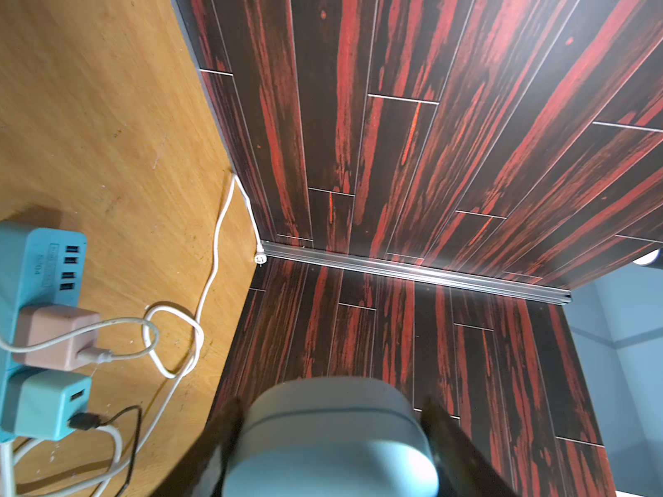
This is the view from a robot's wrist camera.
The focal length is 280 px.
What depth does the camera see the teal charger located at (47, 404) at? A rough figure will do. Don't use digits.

two hundred millimetres

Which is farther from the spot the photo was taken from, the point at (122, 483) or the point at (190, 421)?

the point at (190, 421)

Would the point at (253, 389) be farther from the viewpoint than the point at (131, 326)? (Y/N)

Y

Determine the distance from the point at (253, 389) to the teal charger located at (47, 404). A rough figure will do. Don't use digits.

five hundred fifty-nine millimetres

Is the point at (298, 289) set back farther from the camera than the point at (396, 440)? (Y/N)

Y

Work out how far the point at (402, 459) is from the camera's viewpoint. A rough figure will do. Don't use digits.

sixty-eight millimetres

